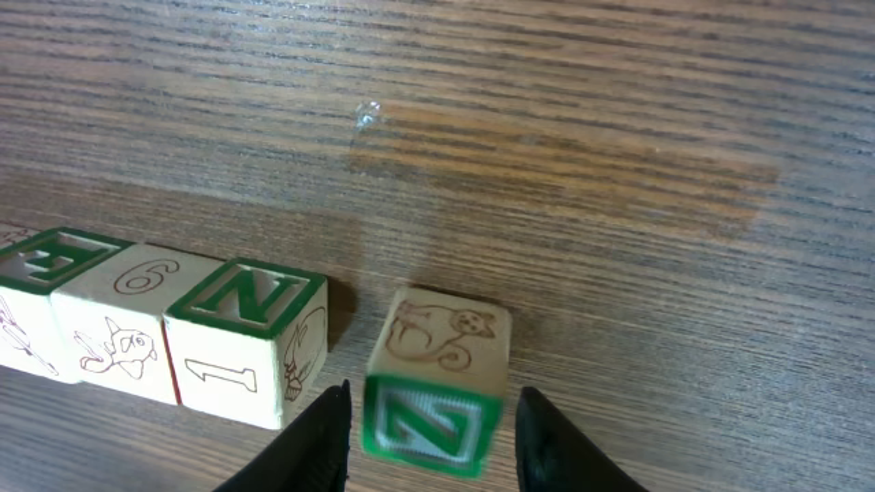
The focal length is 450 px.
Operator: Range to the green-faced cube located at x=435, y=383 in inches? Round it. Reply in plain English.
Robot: The green-faced cube located at x=435, y=383 sits about 4in away.
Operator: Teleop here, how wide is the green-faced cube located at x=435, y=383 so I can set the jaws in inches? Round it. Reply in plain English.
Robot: Best guess: 1in.
